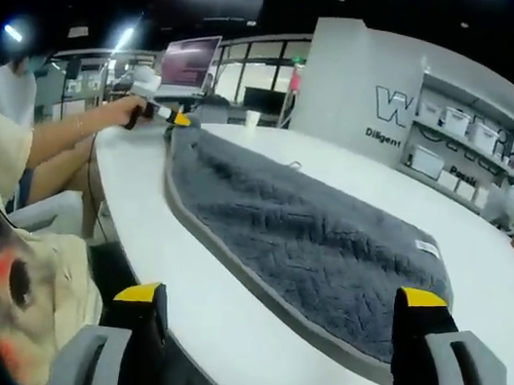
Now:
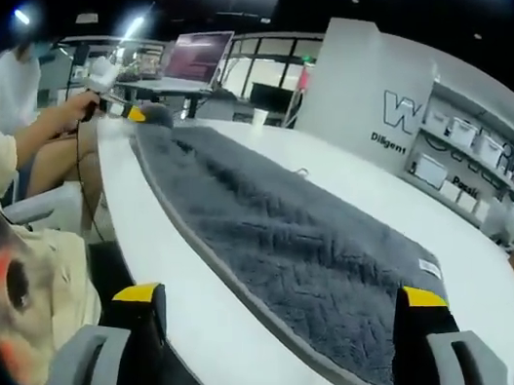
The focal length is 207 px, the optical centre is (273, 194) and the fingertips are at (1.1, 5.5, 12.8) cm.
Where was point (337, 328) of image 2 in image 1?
[329, 300]
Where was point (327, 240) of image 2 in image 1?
[317, 218]
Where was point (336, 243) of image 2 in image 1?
[326, 220]
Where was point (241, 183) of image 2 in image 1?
[235, 173]
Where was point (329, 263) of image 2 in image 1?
[320, 240]
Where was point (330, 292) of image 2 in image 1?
[322, 267]
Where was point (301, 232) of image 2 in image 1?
[292, 211]
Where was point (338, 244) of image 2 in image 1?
[329, 221]
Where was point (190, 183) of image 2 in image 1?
[187, 175]
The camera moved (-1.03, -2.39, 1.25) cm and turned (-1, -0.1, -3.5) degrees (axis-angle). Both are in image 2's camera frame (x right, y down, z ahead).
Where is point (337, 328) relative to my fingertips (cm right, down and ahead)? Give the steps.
In image 1: (329, 300)
Lens distortion: too large to triangulate
Depth ≈ 13.7 cm
Right of the camera ≈ 5.2 cm
Down from the camera ≈ 11.0 cm
Offset = (right, down, depth) - fingertips = (5.2, 11.0, 13.7) - (1.1, 5.5, 12.8) = (4.1, 5.5, 0.9) cm
Would closing now pinch that exact spot? no
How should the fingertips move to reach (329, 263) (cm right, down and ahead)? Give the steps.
In image 1: (320, 240)
Lens distortion: too large to triangulate
Depth ≈ 20.2 cm
Right of the camera ≈ 5.8 cm
Down from the camera ≈ 7.3 cm
Offset = (right, down, depth) - fingertips = (5.8, 7.3, 20.2) - (1.1, 5.5, 12.8) = (4.7, 1.8, 7.4) cm
Would closing now pinch that exact spot? no
